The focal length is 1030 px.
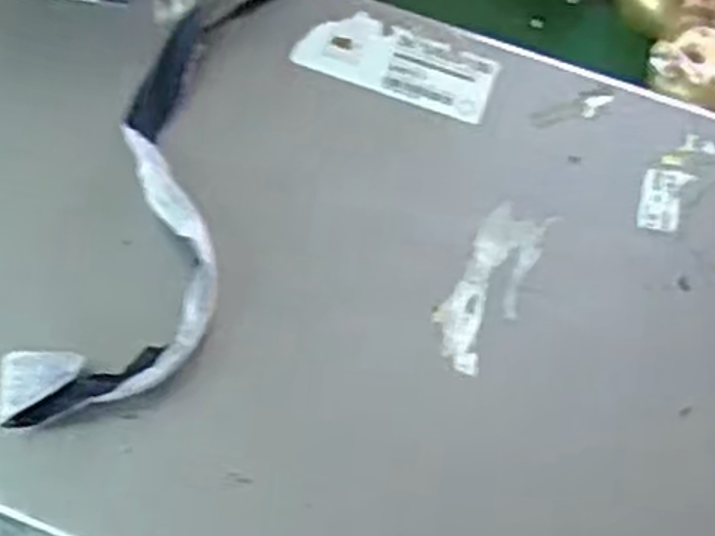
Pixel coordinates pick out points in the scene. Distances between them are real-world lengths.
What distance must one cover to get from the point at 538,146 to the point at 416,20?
0.242ft

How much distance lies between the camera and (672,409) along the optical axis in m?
0.37

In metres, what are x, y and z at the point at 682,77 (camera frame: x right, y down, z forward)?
(0.135, -0.079, 0.428)

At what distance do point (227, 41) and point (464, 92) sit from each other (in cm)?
9.8

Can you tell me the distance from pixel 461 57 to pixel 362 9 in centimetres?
4.6

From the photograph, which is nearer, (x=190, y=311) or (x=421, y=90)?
(x=190, y=311)

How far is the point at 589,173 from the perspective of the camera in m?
0.40

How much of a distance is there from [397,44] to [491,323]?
122 millimetres

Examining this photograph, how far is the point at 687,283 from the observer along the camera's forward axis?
382mm

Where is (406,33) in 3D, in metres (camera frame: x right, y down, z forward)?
(0.020, -0.096, 0.416)

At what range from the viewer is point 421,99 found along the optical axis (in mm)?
405

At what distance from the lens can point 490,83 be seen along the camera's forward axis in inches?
16.12

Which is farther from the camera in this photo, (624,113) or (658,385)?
(624,113)

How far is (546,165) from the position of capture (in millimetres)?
399

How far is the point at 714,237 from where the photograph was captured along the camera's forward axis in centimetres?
38.9

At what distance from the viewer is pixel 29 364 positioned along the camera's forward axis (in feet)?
1.15

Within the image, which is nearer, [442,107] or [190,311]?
[190,311]

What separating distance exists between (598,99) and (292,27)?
0.13 meters

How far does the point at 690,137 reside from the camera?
406 millimetres

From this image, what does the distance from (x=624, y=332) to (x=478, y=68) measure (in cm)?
12.0

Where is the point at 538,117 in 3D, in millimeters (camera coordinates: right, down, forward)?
(71, -59, 405)
